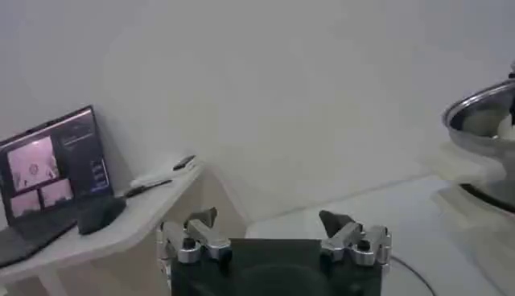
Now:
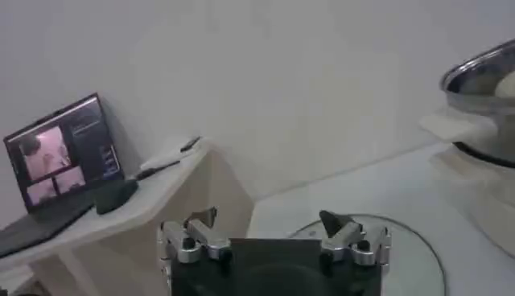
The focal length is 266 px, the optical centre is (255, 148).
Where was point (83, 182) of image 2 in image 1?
[70, 197]
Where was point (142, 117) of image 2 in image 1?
[137, 132]
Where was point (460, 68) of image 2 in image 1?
[463, 103]
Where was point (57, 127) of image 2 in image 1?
[48, 138]
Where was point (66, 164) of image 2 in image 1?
[54, 176]
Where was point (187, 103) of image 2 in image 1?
[184, 120]
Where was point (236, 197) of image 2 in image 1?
[228, 219]
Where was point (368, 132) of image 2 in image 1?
[367, 159]
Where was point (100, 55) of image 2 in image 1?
[99, 68]
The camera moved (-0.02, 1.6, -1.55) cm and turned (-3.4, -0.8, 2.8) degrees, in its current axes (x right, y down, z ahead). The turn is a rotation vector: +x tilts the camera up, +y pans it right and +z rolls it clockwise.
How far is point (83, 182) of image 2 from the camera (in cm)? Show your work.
Match in image 1: (70, 197)
Lens distortion: small
Corrected for the turn = (70, 197) rotated by (3.4, 0.8, -2.8) degrees = (79, 189)
Parallax in y = 189 - 182 = 7 px, too small to triangulate
Estimated depth ~ 75.4 cm
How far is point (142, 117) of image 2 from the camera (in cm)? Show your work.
Match in image 1: (137, 132)
Lens distortion: small
Corrected for the turn = (137, 132) rotated by (3.4, 0.8, -2.8) degrees = (140, 122)
Parallax in y = 122 - 117 = 5 px, too small to triangulate
Estimated depth ~ 75.1 cm
